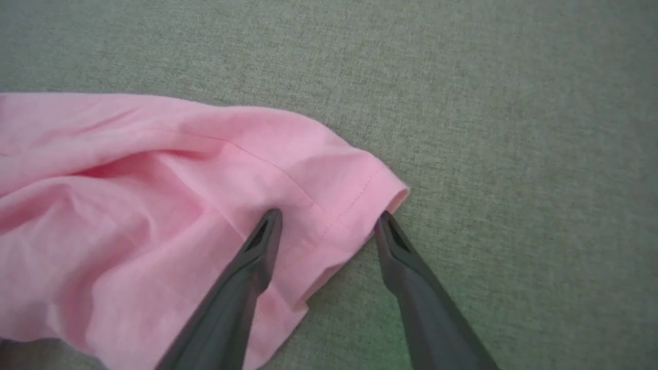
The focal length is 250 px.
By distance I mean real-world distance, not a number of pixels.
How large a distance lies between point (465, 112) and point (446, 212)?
5.2 centimetres

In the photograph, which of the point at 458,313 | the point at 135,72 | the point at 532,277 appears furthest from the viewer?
the point at 135,72

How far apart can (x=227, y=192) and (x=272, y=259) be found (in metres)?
0.03

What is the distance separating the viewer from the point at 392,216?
98 millimetres

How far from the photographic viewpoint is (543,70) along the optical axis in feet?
0.42

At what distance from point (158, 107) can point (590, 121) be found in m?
0.21

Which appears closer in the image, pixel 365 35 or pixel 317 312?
pixel 317 312

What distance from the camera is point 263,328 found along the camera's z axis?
9.6 cm

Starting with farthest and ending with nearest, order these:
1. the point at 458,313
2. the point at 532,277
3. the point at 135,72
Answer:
the point at 135,72, the point at 532,277, the point at 458,313

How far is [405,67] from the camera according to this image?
0.13 metres

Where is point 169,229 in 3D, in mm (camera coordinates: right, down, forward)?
(-61, 18, 98)

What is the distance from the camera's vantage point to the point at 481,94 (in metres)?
0.12

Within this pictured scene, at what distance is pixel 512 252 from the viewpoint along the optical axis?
0.10 meters

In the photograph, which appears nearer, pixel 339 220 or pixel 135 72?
pixel 339 220

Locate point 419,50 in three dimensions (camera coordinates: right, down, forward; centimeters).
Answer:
(5.1, -7.3, 13.6)

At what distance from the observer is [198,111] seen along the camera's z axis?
0.11 meters

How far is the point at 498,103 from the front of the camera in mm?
123

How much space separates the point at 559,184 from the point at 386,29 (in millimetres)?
118

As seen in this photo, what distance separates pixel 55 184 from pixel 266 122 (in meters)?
0.09

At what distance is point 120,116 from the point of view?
0.385 feet

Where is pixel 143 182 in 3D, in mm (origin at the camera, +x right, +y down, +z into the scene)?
(-76, -1, 104)

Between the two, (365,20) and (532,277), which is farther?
(365,20)

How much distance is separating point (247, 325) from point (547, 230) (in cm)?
12.1
